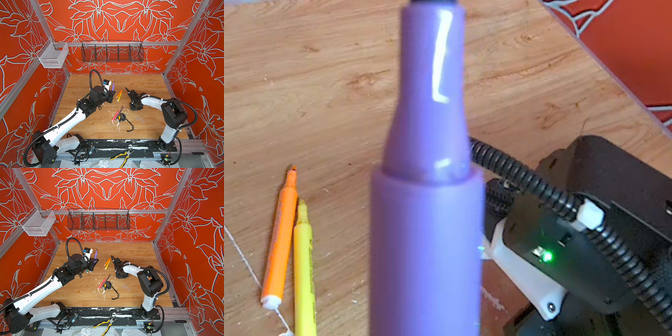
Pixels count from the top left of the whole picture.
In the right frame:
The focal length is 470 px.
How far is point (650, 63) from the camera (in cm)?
71.6
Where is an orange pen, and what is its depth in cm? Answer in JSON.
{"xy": [282, 234], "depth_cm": 38.8}
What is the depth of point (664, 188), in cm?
21.9
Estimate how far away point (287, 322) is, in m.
0.360
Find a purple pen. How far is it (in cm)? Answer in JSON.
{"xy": [427, 243], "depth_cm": 5.5}
